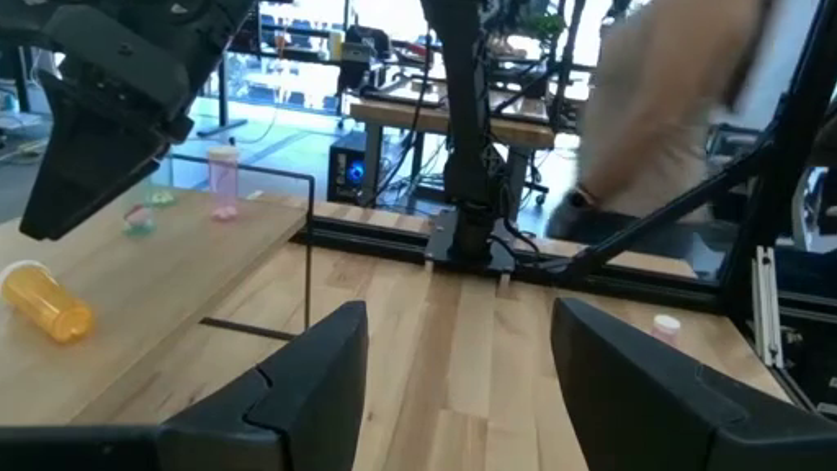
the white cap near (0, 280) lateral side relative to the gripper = Left
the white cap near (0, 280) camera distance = 12 in
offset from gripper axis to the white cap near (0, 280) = Left: 10 in, down: 3 in
